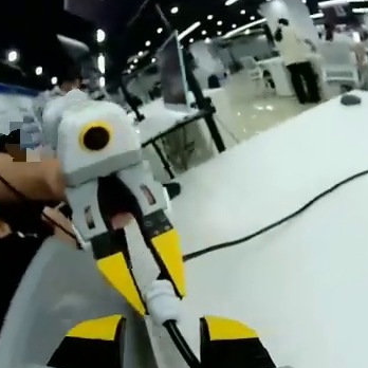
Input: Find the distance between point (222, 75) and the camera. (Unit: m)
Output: 5.099 meters
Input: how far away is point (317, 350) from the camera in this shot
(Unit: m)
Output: 0.157 meters
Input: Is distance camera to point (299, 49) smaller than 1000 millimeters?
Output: No
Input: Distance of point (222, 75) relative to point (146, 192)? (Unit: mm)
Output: 5728 millimeters
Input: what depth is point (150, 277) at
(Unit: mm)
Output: 357 millimeters
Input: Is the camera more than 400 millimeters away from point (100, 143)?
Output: No
